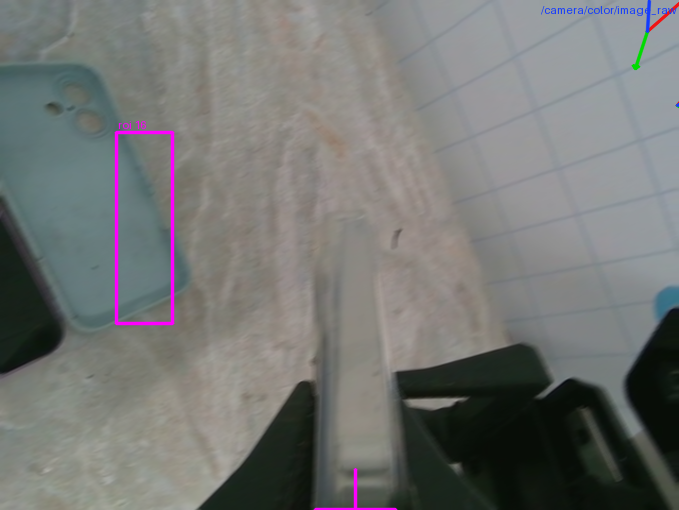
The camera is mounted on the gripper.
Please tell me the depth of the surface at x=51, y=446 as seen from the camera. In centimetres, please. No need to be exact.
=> 21cm
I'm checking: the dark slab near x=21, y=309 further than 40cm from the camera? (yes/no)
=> no
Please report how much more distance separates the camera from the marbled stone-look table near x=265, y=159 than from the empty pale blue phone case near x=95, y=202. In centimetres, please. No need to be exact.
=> 10cm
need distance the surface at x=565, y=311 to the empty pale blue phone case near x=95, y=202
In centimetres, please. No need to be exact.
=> 58cm
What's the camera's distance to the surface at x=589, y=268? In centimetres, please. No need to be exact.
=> 54cm
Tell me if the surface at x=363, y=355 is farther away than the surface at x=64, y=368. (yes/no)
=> no
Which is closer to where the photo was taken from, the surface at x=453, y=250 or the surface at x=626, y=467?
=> the surface at x=626, y=467
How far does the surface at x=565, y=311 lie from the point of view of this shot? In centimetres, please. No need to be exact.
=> 58cm
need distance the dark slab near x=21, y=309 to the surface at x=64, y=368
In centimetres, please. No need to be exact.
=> 4cm
